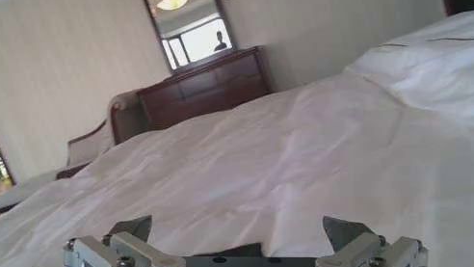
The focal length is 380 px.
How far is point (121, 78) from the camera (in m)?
3.867
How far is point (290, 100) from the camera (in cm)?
127.2
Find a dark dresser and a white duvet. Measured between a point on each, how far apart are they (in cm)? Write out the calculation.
Dark dresser: at (231, 79), depth ≈ 316.8 cm
White duvet: at (409, 145), depth ≈ 50.5 cm
Gap across the image ≈ 53.1 cm
Depth gap = 316.8 - 50.5 = 266.3 cm
Total distance = √(gap across the image² + depth gap²) = √(53.1² + 266.3²) = 271.5 cm
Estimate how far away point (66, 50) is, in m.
3.906
